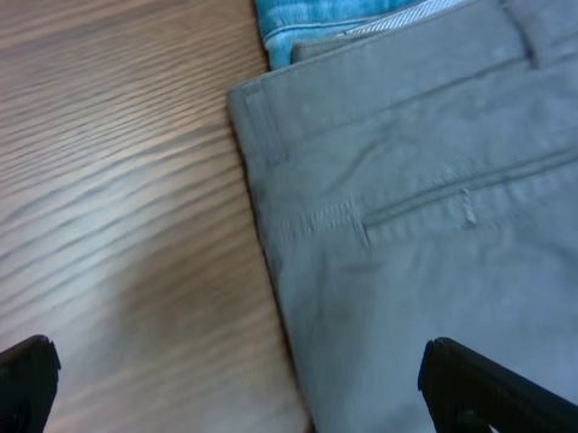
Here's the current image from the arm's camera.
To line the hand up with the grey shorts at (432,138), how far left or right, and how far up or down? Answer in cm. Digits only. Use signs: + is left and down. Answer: (-11.0, -1.8)
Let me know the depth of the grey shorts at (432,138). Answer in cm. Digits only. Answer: 22.2
